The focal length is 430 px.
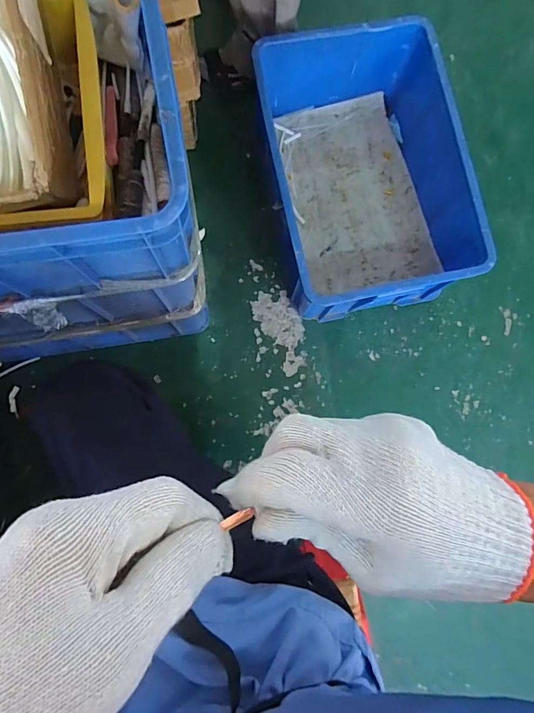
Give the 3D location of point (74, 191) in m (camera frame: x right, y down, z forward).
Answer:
(-0.242, -0.208, 0.544)

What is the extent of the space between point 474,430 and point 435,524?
3.529ft

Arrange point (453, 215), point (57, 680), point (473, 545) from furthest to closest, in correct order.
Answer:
point (453, 215) > point (473, 545) > point (57, 680)

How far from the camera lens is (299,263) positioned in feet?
2.898

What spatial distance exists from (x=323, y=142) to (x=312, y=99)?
0.115 metres

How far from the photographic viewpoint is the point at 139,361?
108.5 cm

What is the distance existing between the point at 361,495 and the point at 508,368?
1187 millimetres

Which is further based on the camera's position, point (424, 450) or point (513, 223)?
point (513, 223)

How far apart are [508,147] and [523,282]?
420 millimetres

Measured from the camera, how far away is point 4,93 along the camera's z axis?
46.7 cm

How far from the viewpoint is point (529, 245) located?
1230 millimetres

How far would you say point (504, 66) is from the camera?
1361 millimetres

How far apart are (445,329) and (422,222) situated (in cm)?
29.9

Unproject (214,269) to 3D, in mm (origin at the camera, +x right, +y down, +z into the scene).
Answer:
(-135, -225, 1114)

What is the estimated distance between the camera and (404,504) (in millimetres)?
178

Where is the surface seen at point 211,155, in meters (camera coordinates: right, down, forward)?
(-0.152, -0.546, 1.173)

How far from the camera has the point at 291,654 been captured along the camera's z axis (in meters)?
0.387

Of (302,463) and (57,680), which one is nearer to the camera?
(57,680)

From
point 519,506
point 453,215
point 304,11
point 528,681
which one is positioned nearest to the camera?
point 519,506

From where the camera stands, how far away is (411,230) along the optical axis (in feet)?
3.887

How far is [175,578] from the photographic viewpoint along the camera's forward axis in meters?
0.173

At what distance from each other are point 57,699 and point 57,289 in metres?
0.546

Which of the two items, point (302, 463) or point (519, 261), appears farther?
point (519, 261)
